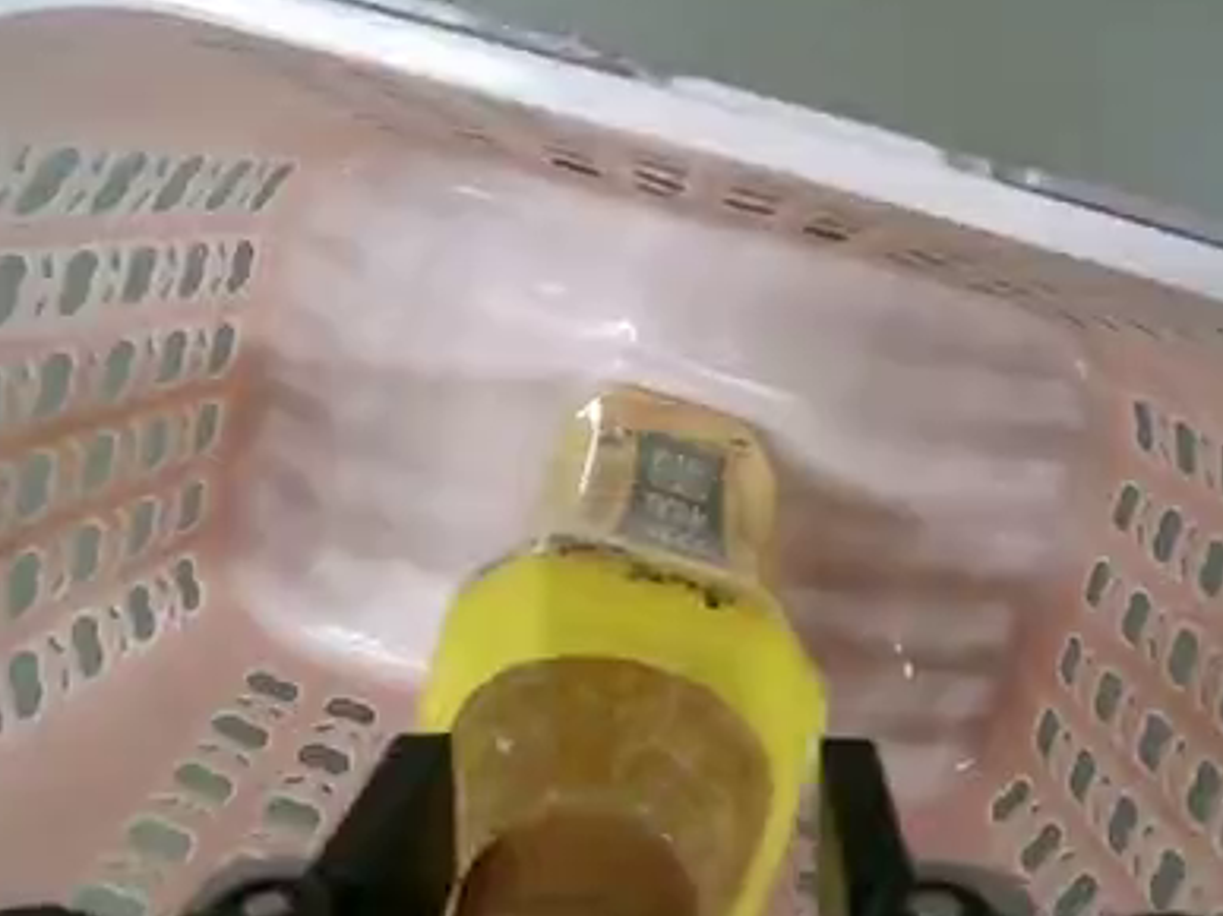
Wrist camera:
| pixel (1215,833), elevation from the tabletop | 110 millimetres. |
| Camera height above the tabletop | 344 millimetres. |
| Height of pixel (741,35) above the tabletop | 0 millimetres. |
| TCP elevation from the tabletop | 200 millimetres. |
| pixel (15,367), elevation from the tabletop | 113 millimetres. |
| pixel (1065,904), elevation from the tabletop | 75 millimetres. |
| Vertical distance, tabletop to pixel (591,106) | 169 millimetres. |
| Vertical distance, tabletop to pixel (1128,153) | 0 millimetres. |
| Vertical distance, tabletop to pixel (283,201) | 24 millimetres. |
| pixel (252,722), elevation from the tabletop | 46 millimetres. |
